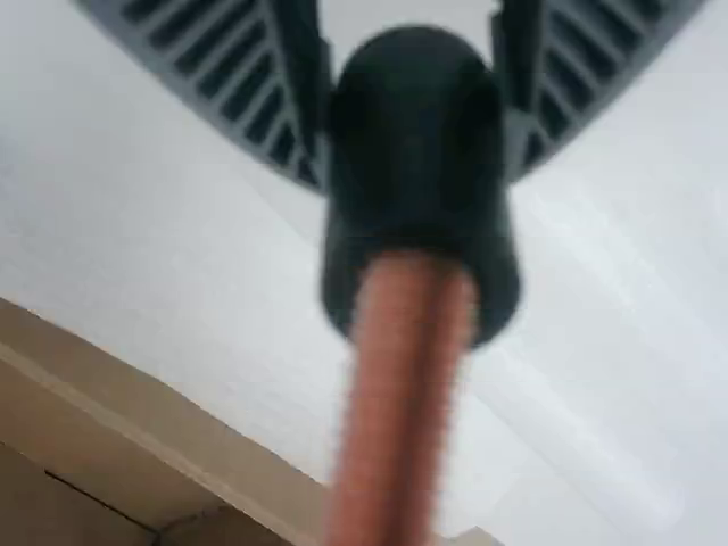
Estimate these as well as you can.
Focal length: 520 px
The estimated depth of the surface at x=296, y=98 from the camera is 3 inches.
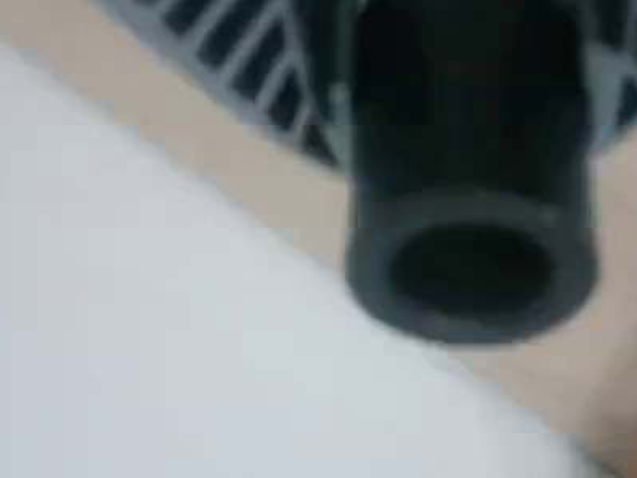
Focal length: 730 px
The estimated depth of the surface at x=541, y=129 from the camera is 3 inches.
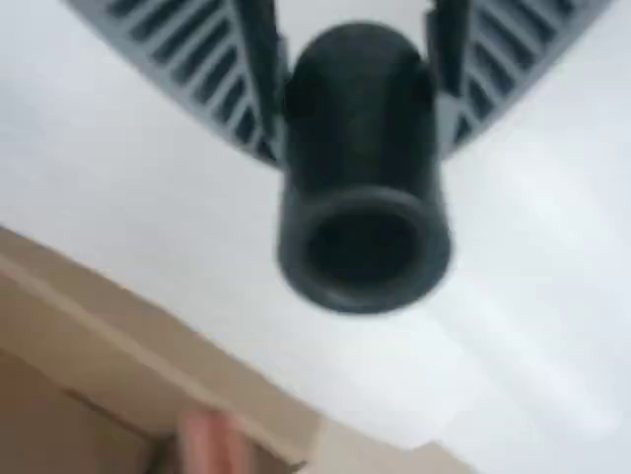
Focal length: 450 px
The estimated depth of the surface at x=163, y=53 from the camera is 4 inches.
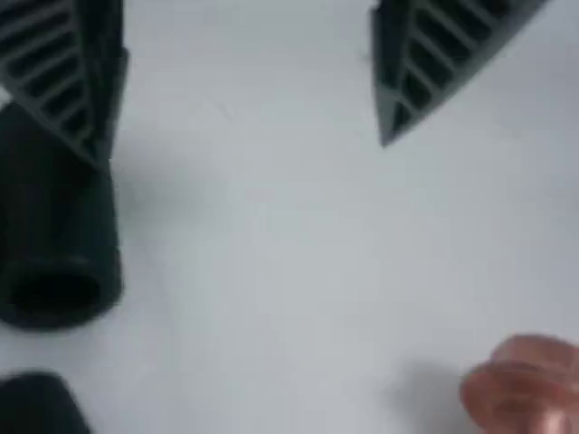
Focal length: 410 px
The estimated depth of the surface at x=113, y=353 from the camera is 9 inches.
